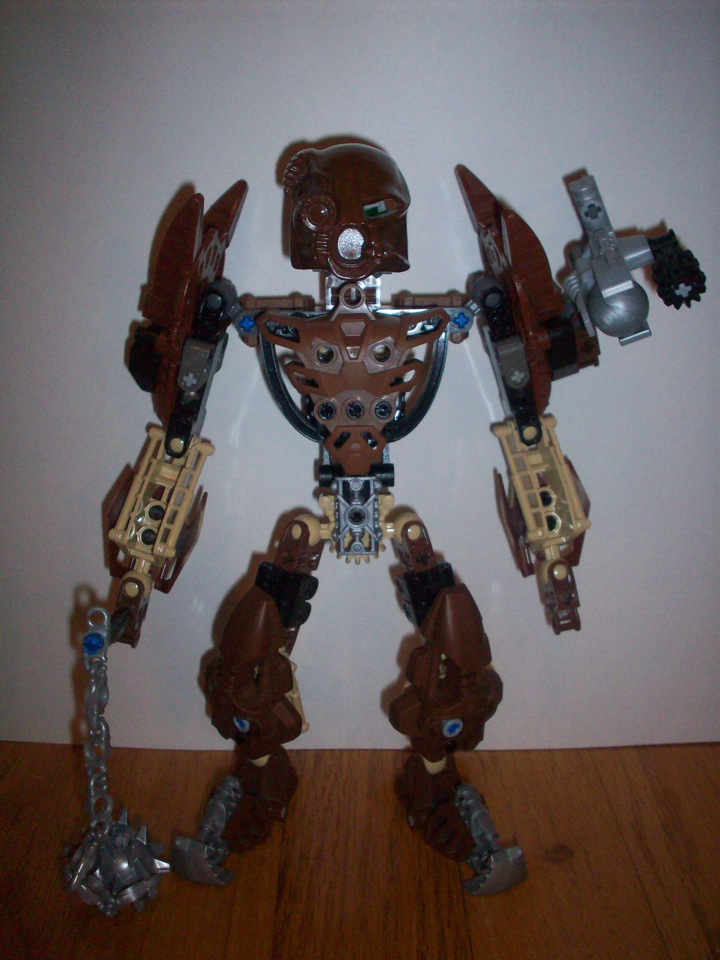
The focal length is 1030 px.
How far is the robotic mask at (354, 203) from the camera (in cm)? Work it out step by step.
Endpoints: (348, 143), (348, 279)
Actual size ~ 3.6 cm
Apparent size = 279 - 143 = 136 px
Distance = focal length * actual size / apparent size = 1030 * 3.6 / 136 = 27.3 cm
